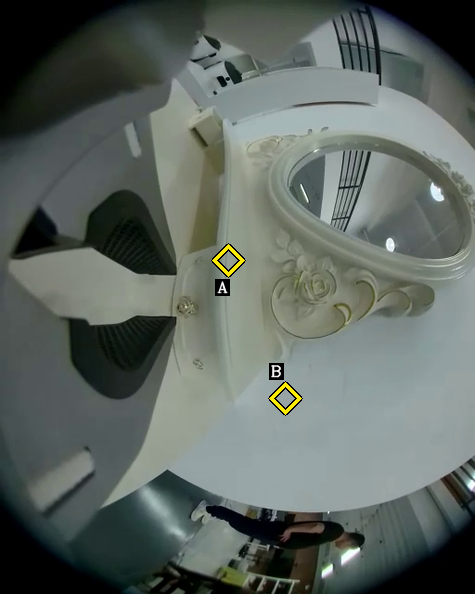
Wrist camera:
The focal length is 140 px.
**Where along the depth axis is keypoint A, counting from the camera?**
153 mm from the camera.

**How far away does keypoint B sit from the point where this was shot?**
Around 224 mm.

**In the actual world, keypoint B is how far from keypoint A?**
262 mm

